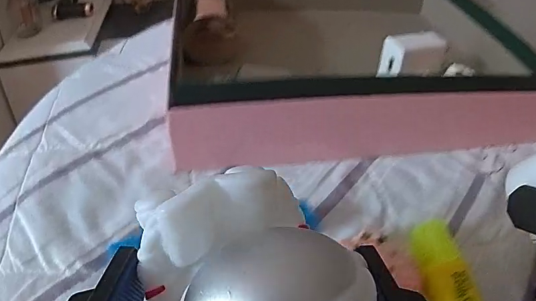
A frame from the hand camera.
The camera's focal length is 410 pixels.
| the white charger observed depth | 28.7 centimetres |
